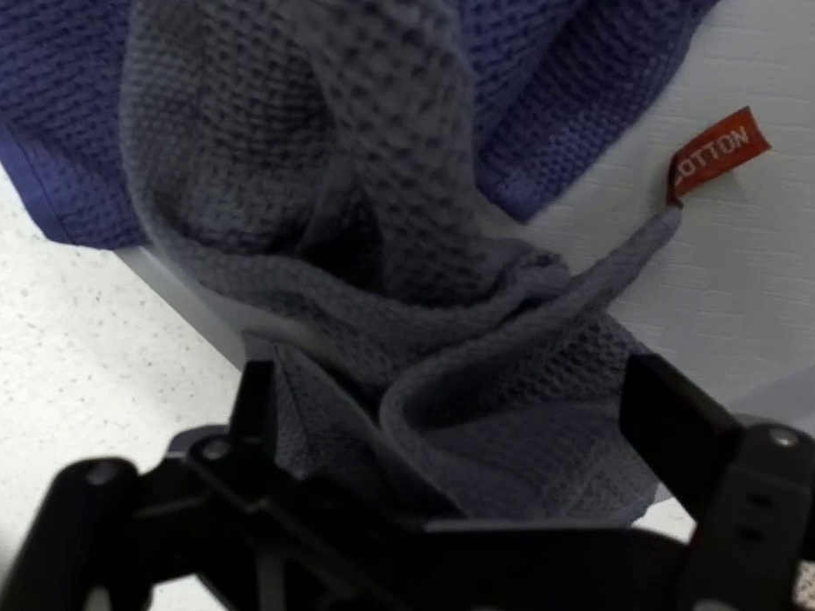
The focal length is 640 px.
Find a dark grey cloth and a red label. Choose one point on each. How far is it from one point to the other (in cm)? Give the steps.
Dark grey cloth: at (411, 194), depth ≈ 13.2 cm
Red label: at (720, 152), depth ≈ 18.3 cm
Offset in the image plane ≈ 9.7 cm
Depth offset = 18.3 - 13.2 = 5.1 cm
Distance = sqrt(offset in the image plane^2 + depth offset^2) = sqrt(9.7^2 + 5.1^2) = 11.0 cm
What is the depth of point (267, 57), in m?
0.136
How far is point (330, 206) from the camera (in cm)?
16.3
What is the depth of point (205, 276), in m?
0.152
